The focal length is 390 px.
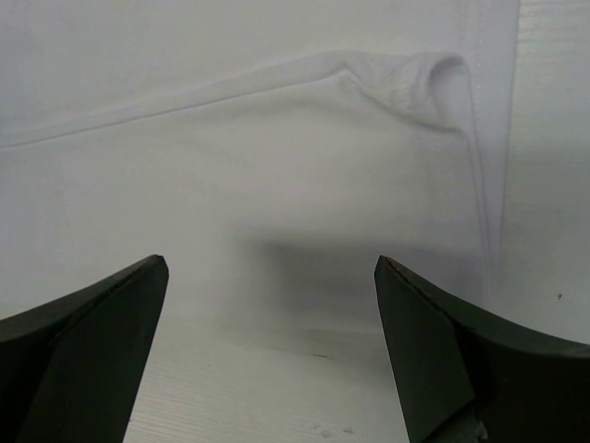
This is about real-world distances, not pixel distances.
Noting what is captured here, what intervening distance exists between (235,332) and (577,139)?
19.8 cm

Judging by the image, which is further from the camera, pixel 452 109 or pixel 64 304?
pixel 452 109

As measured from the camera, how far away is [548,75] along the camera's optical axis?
0.154 metres

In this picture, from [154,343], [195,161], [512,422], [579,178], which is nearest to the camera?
[512,422]

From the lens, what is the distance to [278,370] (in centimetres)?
23.7

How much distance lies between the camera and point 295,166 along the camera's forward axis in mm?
197

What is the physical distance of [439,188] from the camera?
0.179 meters

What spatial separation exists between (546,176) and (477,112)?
0.130 feet

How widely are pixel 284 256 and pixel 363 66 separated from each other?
0.339 ft

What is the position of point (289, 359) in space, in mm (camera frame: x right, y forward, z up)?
(-4, 232, -83)

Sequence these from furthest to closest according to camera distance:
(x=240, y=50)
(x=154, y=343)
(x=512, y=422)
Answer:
(x=154, y=343)
(x=240, y=50)
(x=512, y=422)

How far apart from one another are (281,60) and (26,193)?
7.83 inches

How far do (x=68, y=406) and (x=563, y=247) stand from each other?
19.0 cm

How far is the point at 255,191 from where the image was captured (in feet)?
0.679

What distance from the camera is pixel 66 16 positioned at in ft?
0.689

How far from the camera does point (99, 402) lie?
0.096m

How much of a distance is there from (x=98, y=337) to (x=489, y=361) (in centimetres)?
8.7

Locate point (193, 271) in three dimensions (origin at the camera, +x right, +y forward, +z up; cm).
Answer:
(-6.1, 23.5, -3.0)

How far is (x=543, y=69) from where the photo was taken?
0.154 metres

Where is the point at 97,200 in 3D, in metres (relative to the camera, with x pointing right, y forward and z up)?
(-0.124, 0.241, 0.013)

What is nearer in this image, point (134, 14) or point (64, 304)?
point (64, 304)

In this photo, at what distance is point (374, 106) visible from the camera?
0.177 m

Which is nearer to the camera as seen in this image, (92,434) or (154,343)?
(92,434)
